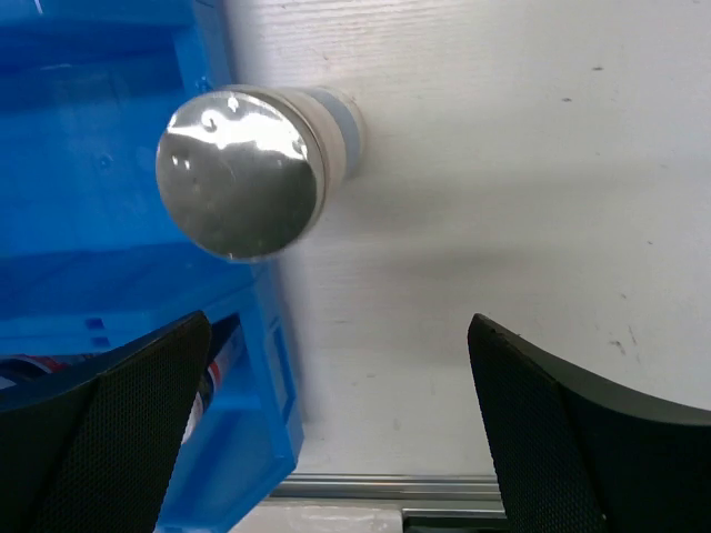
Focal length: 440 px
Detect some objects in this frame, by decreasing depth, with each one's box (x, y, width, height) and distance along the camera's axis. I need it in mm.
blue plastic bin: [0, 0, 302, 532]; 313 mm
silver-lidded white canister: [156, 86, 207, 174]; 141 mm

